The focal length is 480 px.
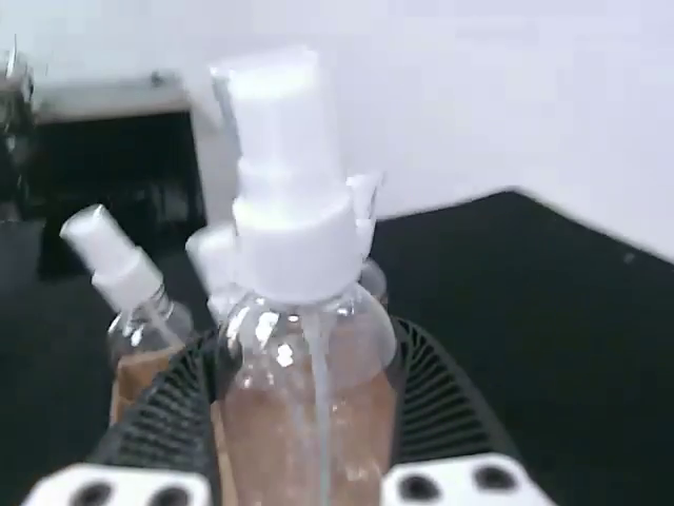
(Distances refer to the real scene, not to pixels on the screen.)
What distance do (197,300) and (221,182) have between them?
159.2 cm

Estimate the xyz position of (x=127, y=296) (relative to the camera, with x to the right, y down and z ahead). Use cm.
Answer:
(-8.9, 2.1, 21.0)

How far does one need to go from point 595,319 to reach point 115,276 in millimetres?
332

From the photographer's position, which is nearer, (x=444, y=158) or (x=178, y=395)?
(x=178, y=395)

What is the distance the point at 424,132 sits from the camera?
752 mm

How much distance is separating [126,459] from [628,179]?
0.512 metres

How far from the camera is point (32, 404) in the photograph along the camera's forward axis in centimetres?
30.8

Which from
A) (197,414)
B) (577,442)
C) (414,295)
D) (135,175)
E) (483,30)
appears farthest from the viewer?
(135,175)

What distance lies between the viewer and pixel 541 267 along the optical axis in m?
0.428

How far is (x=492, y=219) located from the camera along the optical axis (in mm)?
511

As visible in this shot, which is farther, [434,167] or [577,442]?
[434,167]

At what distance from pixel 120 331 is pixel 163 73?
5.714 feet

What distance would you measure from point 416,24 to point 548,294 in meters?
0.502

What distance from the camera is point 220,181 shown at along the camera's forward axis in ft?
6.285

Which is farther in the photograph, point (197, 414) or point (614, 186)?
point (614, 186)

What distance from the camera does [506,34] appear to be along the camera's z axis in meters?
0.570

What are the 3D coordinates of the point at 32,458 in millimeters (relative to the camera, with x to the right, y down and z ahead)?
(-170, 120, 272)

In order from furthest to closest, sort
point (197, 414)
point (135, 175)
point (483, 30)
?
point (135, 175) → point (483, 30) → point (197, 414)

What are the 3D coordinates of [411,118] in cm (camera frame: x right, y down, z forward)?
(13.1, -21.1, 77.8)

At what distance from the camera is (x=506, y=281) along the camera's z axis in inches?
16.11

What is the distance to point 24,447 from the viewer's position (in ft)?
0.914

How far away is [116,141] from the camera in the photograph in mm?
1619

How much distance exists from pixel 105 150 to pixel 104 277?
1.577 metres
